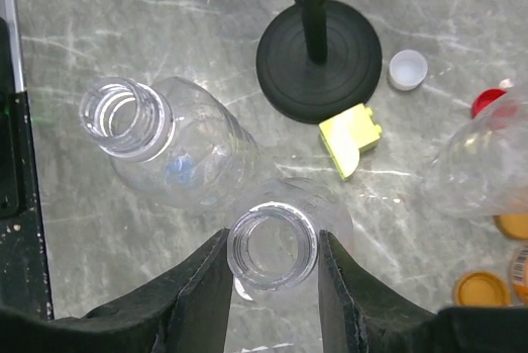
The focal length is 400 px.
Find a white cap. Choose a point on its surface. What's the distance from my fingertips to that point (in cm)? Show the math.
Where the fingertips would meet: at (274, 238), depth ~ 14.9 cm
White cap: at (408, 65), depth ~ 33.1 cm
Forward = object depth - fingertip depth = 33.1 - 14.9 = 18.2 cm
Right of the fingertips ~ 10.5 cm
Down from the fingertips ~ -12.2 cm
Straight-line distance = sqrt(forward**2 + right**2 + down**2) = sqrt(18.2**2 + 10.5**2 + (-12.2)**2) = 24.3 cm
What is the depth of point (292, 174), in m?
0.346
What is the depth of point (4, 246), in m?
0.368
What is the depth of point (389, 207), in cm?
33.4
